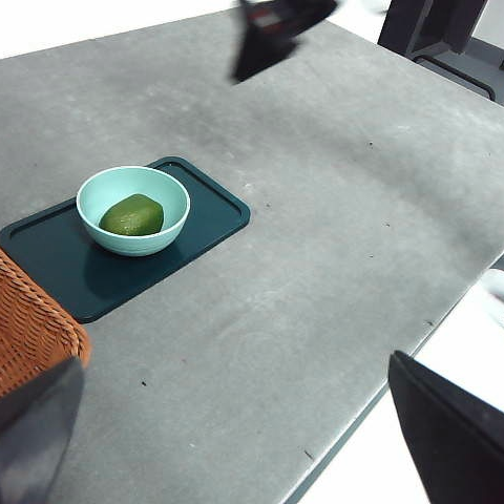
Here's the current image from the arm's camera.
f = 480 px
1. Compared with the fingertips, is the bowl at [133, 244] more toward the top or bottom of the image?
Top.
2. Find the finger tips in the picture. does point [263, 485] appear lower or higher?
Lower.
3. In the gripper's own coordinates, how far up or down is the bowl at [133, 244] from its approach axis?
Down: 9.4 cm.
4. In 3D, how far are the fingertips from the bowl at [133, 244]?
About 38.9 cm.
